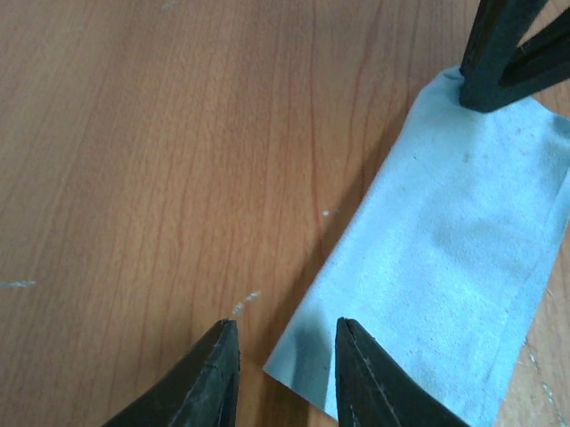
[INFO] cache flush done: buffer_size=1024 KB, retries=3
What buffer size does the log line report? The log line reports a buffer size of 1024 KB.
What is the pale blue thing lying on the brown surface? It looks like a piece of folded light blue cloth.
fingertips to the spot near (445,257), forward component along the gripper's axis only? 3.0 centimetres
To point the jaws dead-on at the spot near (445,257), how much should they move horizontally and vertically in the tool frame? Right by 5.4 centimetres; up by 0.9 centimetres
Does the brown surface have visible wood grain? Yes, it does.
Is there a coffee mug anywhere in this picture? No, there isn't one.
